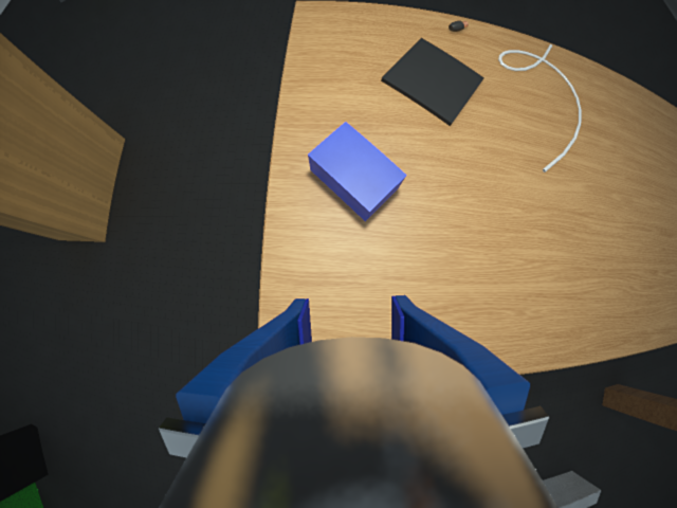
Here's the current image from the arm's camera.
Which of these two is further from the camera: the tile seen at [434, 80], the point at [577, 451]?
point at [577, 451]
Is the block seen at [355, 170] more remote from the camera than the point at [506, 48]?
Nope
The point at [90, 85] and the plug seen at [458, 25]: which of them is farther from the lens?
point at [90, 85]
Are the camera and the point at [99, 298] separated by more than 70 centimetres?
Yep
